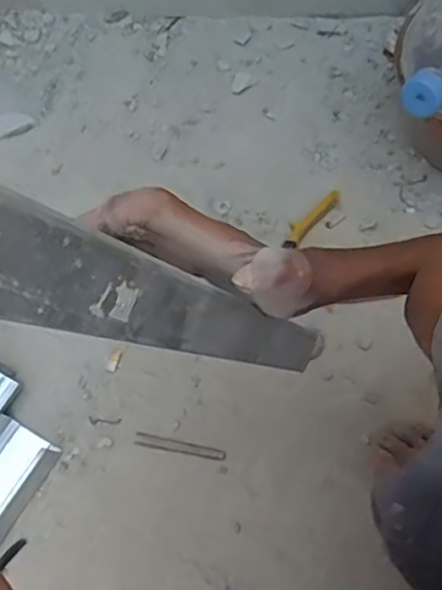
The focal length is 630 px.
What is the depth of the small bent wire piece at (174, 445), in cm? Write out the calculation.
Opposite edges: (134, 438), (226, 457)
Real size ≈ 10.6 cm
Size in pixels = √((226 − 134)² + (457 − 438)²) = 94 px
Distance = focal length × real size / size in pixels = 630 × 10.6 / 94 = 71.0 cm
